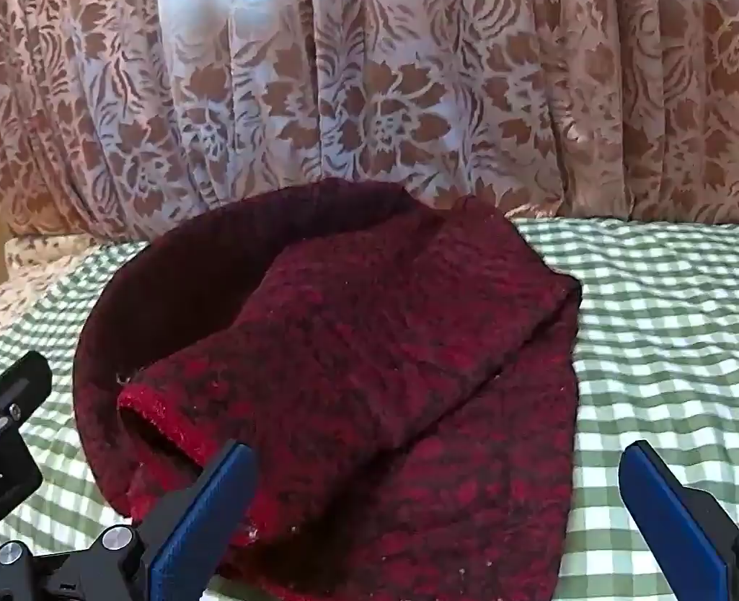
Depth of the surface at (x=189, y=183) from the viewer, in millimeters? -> 749 millimeters.
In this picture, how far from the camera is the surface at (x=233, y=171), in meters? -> 0.715 meters.
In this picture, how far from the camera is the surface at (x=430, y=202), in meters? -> 0.721 meters.
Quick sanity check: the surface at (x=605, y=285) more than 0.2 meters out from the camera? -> Yes.
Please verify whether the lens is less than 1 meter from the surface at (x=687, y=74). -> Yes.
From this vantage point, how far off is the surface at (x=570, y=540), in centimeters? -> 19.9 centimeters.
